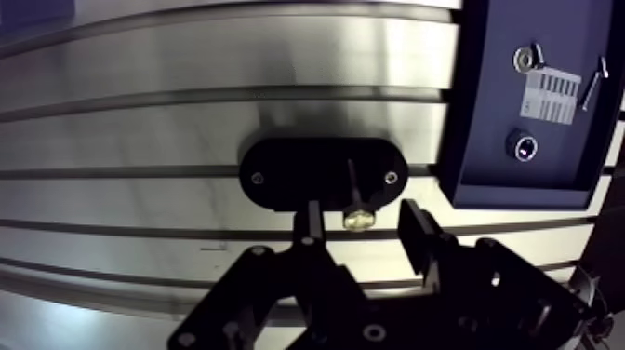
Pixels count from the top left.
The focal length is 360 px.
Question: Estimate depth: the black oval holder. Use a full sentence.
Answer: Along the camera's viewing axis, the black oval holder is 21.3 cm out.

Question: Actual length of the black oval holder, please. Use a full sentence.
Answer: From one end to the other, the black oval holder is roughly 10.3 cm.

Question: Not the pixel distance, the real one: how far is the black oval holder seen at (x=287, y=172) from the bolt seen at (x=356, y=218)? Use a full sentence.
Answer: The distance from the black oval holder to the bolt is 5.4 cm.

Question: How wide is the black oval holder where the fingers would close on it? Tell me briefly.
Answer: Measured across, the black oval holder comes to 4.4 cm.

